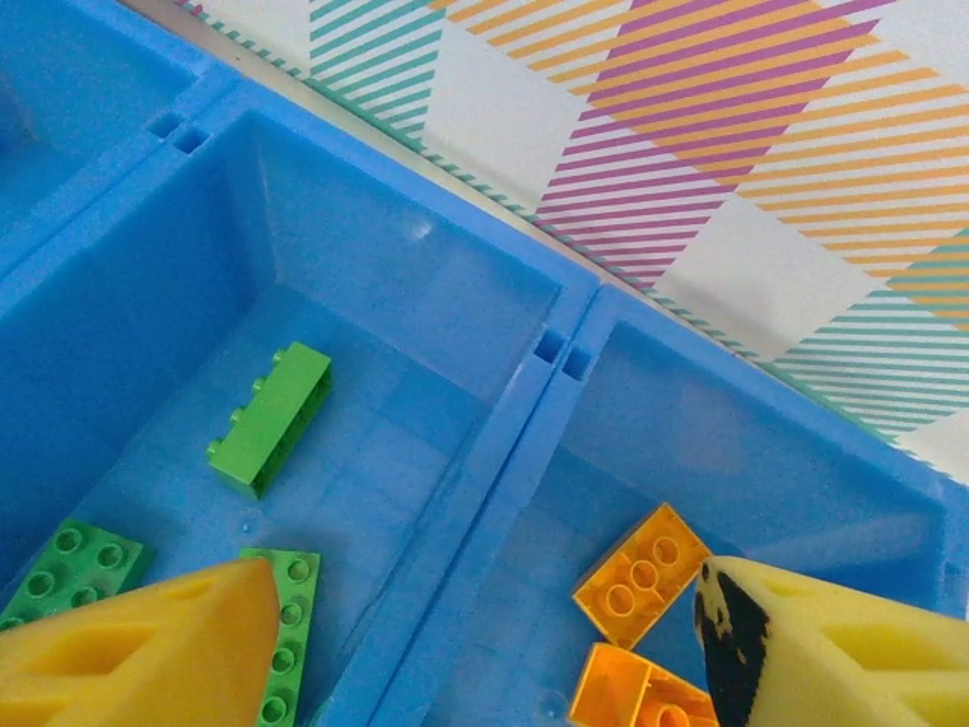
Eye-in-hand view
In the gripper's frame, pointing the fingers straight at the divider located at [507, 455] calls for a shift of 0.7 cm to the right and 3.2 cm down.
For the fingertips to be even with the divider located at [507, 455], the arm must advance 8.3 cm.
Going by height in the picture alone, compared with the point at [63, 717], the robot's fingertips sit higher.
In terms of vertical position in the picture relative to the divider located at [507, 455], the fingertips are further down.
